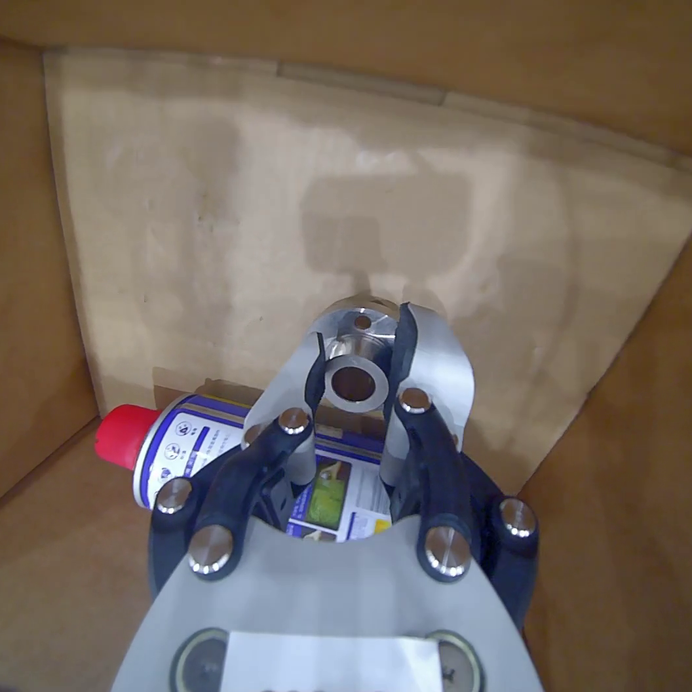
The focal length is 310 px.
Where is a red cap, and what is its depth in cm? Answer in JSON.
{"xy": [123, 436], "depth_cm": 15.5}
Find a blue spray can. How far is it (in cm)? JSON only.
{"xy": [196, 433], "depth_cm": 14.3}
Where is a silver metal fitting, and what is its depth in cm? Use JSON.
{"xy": [354, 383], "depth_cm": 13.2}
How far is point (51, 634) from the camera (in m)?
0.112
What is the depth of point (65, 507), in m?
0.159
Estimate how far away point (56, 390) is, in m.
0.177
